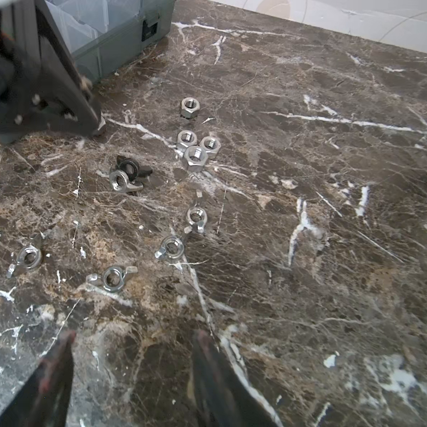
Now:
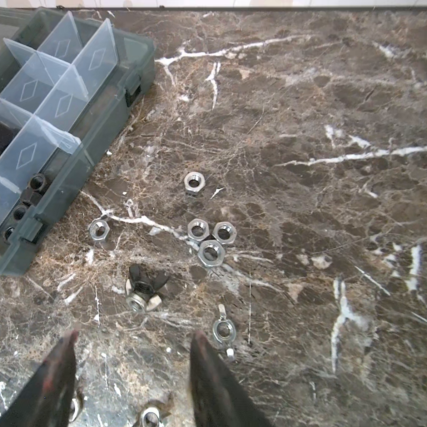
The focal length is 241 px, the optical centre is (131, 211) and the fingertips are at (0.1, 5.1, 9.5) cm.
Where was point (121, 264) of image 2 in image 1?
[109, 155]
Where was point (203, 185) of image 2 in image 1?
[198, 109]
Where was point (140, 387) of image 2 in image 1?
[107, 253]
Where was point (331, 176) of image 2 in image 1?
[304, 128]
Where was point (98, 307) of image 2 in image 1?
[79, 184]
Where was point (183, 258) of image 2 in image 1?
[169, 161]
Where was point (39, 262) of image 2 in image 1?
[28, 139]
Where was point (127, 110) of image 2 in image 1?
[141, 45]
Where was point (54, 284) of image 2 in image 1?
[39, 159]
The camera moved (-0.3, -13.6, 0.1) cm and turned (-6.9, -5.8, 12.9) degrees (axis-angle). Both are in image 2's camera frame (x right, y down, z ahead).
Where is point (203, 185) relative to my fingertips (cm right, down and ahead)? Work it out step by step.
Same point in image 1: (198, 109)
Lens distortion: small
Corrected for the turn = (198, 109) rotated by (6.9, 5.8, -12.9) degrees = (200, 52)
Parallax in y = 52 - 185 = -133 px
Pixels from centre = 52 - 211 = -159 px
Depth = (focal length * move down - pixels from centre * move ahead) / parallax = (241 * (-13.6) - (-159) * 0.1) / (-133) = (-3277.6 - (-15.9)) / (-133) = -3261.7 / (-133) = 24.5 cm
Right of the camera ≈ 7.4 cm
Down from the camera ≈ -2.5 cm
From the fingertips = (right, down, depth) - fingertips = (7.4, -2.5, 24.5) - (0.1, 5.1, 9.5) = (7.3, -7.6, 15.0) cm
Would closing now pinch that exact spot? no
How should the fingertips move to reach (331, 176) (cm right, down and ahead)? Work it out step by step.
Same point in image 1: (304, 128)
Lens distortion: small
Corrected for the turn = (304, 128) rotated by (6.9, 5.8, -12.9) degrees = (326, 39)
Parallax in y = 39 - 176 = -137 px
Pixels from centre = 39 - 211 = -172 px
Depth = (focal length * move down - pixels from centre * move ahead) / parallax = (241 * (-13.6) - (-172) * 0.1) / (-137) = (-3277.6 - (-17.2)) / (-137) = -3260.4 / (-137) = 23.8 cm
Right of the camera ≈ 19.8 cm
Down from the camera ≈ -3.2 cm
From the fingertips = (right, down, depth) - fingertips = (19.8, -3.2, 23.8) - (0.1, 5.1, 9.5) = (19.7, -8.3, 14.3) cm
Would closing now pinch that exact spot? no
